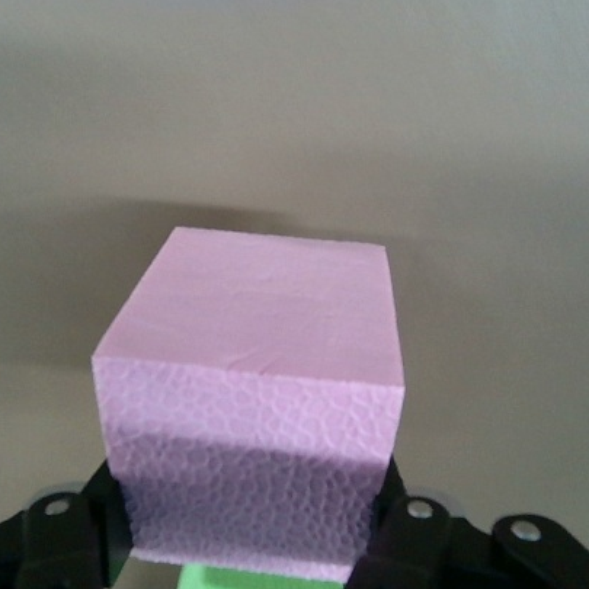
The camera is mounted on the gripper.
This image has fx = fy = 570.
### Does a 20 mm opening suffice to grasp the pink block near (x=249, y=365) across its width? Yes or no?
no

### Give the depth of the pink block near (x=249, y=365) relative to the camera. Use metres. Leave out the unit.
0.107

